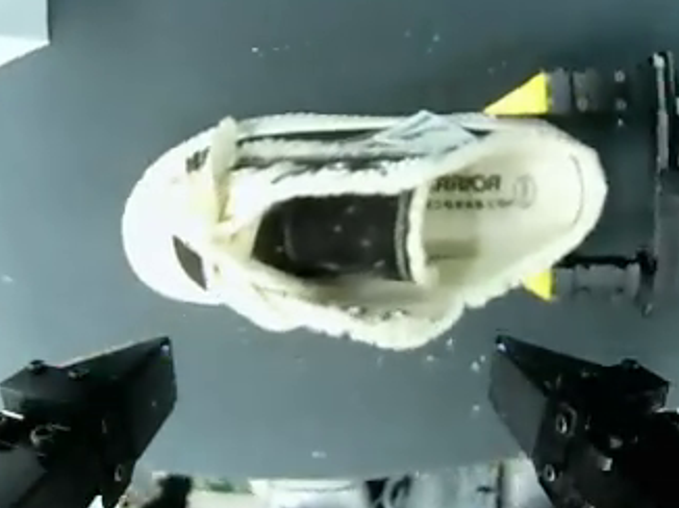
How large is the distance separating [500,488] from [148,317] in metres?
0.971

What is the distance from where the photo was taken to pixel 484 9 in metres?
0.214

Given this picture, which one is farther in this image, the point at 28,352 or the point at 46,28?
the point at 28,352

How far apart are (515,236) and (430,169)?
0.318 ft

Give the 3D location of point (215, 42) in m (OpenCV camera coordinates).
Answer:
(-0.074, -0.124, 0.234)

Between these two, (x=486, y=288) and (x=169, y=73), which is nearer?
(x=486, y=288)

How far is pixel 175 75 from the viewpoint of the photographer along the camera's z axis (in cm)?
24.2

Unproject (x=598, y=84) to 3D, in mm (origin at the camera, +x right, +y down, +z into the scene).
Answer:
(127, -78, 175)

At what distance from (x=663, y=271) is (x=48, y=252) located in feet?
1.320

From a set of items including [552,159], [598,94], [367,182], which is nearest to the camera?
[367,182]

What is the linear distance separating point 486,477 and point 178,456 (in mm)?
832

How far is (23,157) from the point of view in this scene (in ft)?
0.880

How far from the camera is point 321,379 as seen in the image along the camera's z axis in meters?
0.297

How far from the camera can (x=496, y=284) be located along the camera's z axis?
0.196 metres

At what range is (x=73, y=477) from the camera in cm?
5.7

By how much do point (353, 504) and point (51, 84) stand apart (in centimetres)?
99.7

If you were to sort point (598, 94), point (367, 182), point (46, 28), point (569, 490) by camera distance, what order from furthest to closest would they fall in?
1. point (46, 28)
2. point (598, 94)
3. point (367, 182)
4. point (569, 490)

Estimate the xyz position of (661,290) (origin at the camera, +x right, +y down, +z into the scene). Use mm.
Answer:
(161, 24, 179)

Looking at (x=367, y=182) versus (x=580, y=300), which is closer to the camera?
(x=367, y=182)

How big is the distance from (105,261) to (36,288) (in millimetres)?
89

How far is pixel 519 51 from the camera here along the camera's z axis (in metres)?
0.220

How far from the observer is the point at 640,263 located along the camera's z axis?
0.623 ft

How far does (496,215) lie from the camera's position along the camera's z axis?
22.4 centimetres
